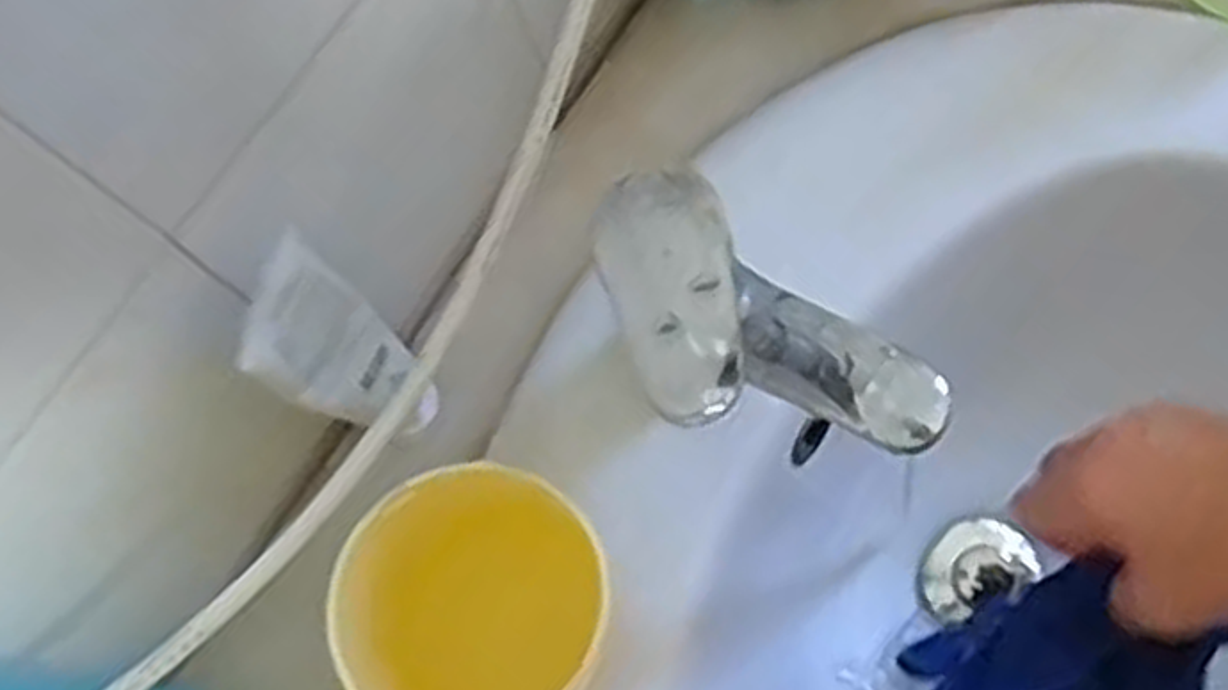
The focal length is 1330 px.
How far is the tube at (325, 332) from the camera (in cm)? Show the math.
Edge pixels: (263, 266), (429, 425)
Real size ~ 8.4 cm
Size in the image = sqrt((429 - 263)**2 + (425 - 266)**2) = 230 px
Distance = focal length * real size / size in the image = 1330 * 8.4 / 230 = 48.6 cm
